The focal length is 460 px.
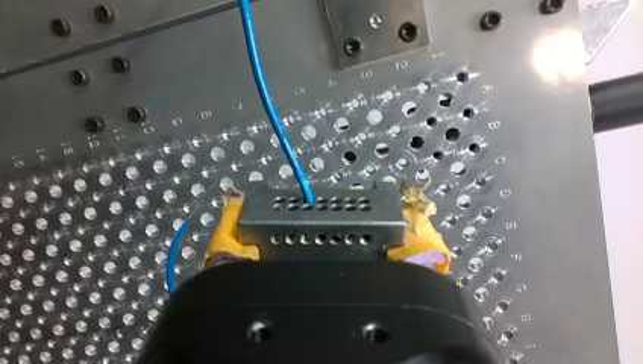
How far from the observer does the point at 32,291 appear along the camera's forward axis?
349 millimetres

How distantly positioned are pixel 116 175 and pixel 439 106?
0.713ft

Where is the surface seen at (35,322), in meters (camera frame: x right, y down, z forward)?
(-0.220, 0.098, 0.351)

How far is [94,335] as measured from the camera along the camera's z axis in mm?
348

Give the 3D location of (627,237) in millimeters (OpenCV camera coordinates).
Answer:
(204, 29, 308)

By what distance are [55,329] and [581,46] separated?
40.6 cm

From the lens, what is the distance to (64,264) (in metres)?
0.335

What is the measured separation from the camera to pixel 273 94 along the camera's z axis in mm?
284

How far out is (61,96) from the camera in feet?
0.998

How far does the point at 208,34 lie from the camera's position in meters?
0.281

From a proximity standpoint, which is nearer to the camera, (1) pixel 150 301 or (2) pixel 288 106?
(2) pixel 288 106

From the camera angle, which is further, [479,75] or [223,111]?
[223,111]

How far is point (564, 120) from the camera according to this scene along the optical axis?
0.263m

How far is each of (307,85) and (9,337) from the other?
1.006 ft

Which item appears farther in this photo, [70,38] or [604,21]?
[70,38]

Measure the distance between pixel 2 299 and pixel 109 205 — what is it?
0.126 meters

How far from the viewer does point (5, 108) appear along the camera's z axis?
0.312 metres

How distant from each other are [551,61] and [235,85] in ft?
0.607

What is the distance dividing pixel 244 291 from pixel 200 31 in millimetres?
237

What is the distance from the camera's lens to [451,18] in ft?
0.850

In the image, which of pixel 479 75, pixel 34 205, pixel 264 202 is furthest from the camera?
pixel 34 205

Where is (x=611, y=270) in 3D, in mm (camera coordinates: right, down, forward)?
(200, 53, 317)

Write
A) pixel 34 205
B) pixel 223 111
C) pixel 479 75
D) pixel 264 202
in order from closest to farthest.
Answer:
pixel 264 202 < pixel 479 75 < pixel 223 111 < pixel 34 205
